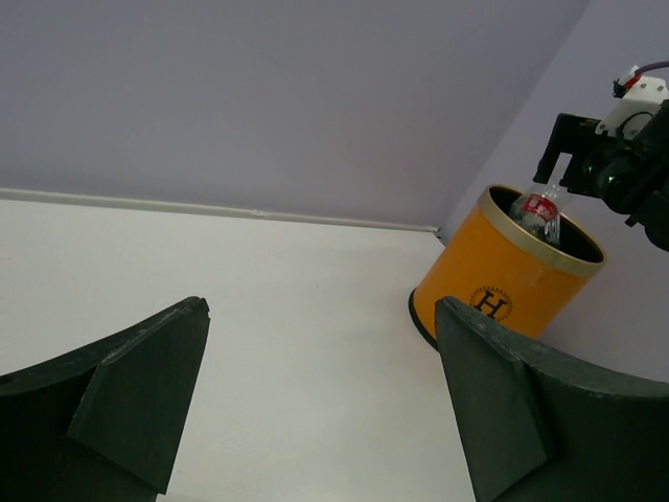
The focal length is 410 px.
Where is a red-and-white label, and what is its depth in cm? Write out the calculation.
Location: (537, 204)
Opposite edges: (527, 200), (556, 215)
Span in pixels = sqrt((556 - 527)^2 + (215 - 200)^2) = 33 px
True span ≈ 5.4 cm
Distance = focal length * true span / span in pixels = 410 * 5.4 / 33 = 67.1 cm
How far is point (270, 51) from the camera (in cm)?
65.2
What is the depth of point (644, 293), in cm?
74.1
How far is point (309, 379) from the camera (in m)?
0.56
